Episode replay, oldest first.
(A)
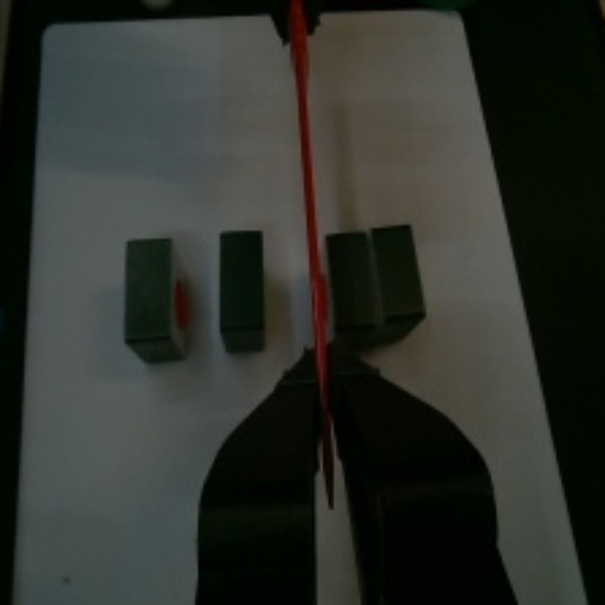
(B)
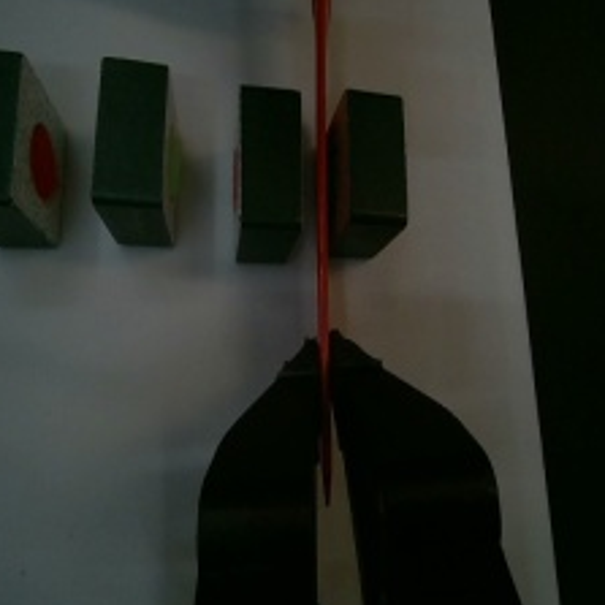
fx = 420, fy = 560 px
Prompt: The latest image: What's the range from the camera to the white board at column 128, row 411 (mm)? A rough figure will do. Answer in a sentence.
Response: Looking through the camera, the white board at column 128, row 411 is about 145 mm away.

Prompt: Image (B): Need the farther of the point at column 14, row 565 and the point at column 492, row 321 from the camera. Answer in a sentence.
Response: Of the point at column 14, row 565 and the point at column 492, row 321, the one farther from the camera is the point at column 492, row 321.

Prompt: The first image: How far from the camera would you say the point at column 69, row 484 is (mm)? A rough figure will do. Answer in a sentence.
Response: Measured from the camera, the point at column 69, row 484 is 197 mm away.

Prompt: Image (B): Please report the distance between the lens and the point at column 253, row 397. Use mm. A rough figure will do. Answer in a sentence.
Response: The z-distance from the camera to the point at column 253, row 397 is 151 mm.

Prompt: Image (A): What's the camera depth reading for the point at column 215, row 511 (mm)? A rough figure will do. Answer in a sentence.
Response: The point at column 215, row 511 lies at roughly 71 mm from the camera.

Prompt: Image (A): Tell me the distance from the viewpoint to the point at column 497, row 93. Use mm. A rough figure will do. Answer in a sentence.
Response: Along the camera's viewing axis, the point at column 497, row 93 is 262 mm out.

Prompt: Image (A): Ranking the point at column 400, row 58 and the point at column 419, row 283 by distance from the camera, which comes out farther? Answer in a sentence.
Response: Of the point at column 400, row 58 and the point at column 419, row 283, the one farther from the camera is the point at column 400, row 58.

